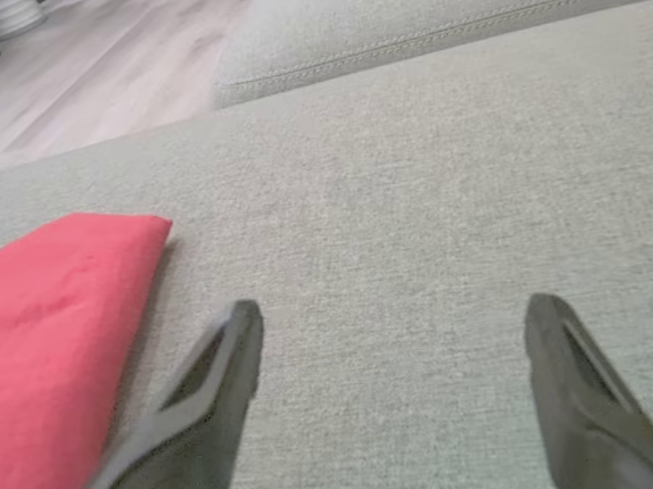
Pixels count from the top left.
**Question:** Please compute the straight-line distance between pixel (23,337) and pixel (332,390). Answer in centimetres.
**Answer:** ~10.5 cm.

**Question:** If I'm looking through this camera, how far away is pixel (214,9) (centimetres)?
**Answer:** ~235.8 cm.

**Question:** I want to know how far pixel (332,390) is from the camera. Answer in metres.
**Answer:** ~0.188 m.

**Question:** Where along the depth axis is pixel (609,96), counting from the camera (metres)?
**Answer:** ~0.267 m.

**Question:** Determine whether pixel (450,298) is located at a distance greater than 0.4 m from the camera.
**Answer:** No.

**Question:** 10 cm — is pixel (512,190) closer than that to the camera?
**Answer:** No.

